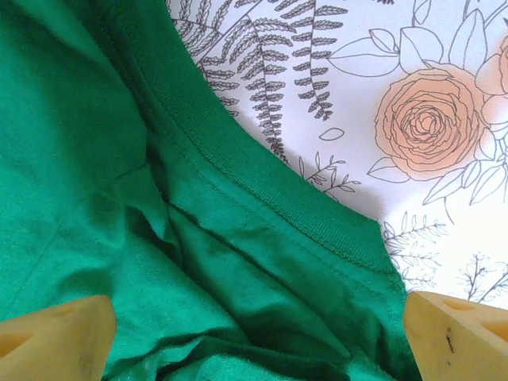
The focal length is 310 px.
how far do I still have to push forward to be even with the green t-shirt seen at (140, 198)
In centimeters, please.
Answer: About 3.6 cm.
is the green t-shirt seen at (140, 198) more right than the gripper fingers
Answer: No.
